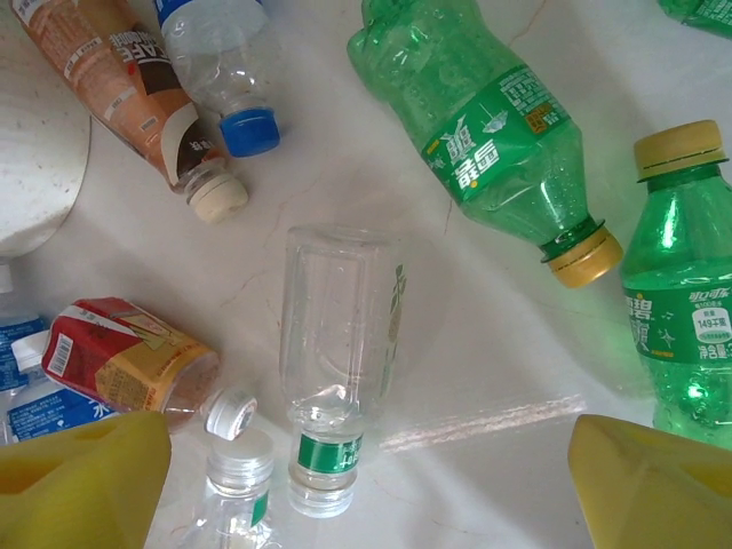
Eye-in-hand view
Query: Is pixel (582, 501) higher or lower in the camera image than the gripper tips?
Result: Lower.
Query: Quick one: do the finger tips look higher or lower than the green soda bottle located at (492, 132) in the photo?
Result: Lower.
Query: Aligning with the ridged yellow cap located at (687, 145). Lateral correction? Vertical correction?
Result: Right: 12.8 cm, up: 3.8 cm.
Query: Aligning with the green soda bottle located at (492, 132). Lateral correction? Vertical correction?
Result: Right: 5.0 cm, up: 4.2 cm.
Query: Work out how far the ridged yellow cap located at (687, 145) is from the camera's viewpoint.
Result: 17.9 cm.
